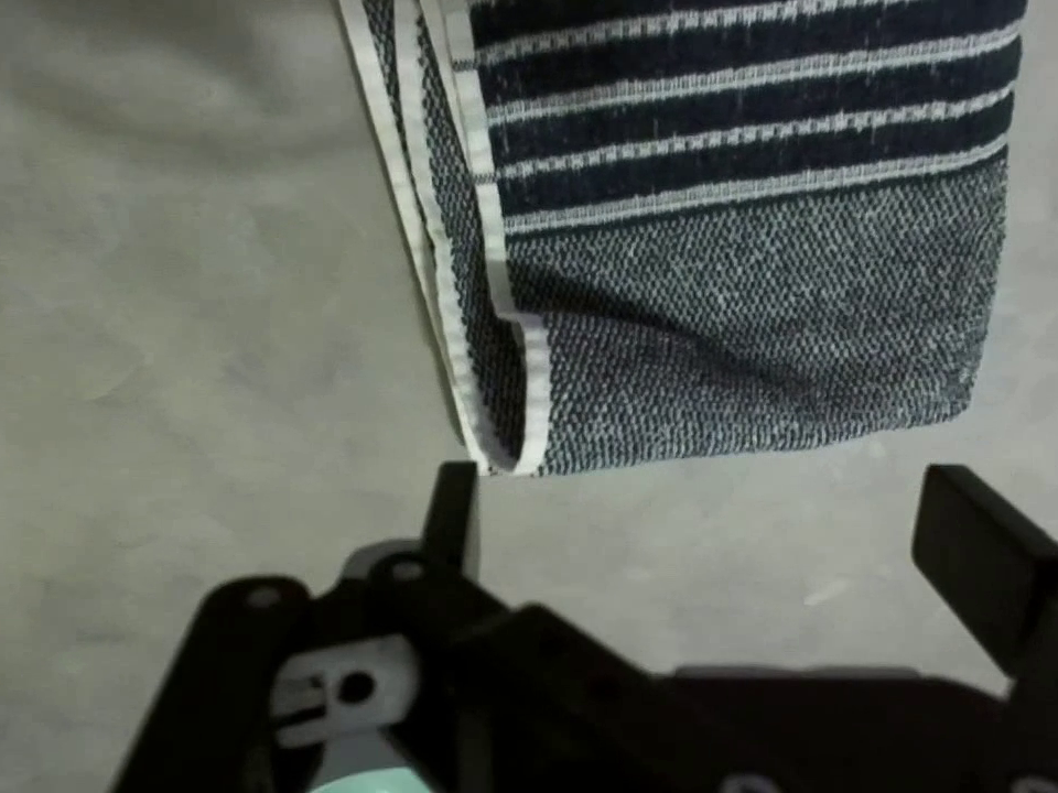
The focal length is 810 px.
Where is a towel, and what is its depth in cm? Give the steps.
Pixel: (697, 174)
Edges: (406, 236), (1003, 236)
Size in pixels = 1003 − 406 = 597 px
Real size ≈ 23.1 cm
Depth = focal length × real size / size in pixels = 810 × 23.1 / 597 = 31.3 cm
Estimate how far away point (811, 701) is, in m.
0.092
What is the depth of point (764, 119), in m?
0.286
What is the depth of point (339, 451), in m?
0.369
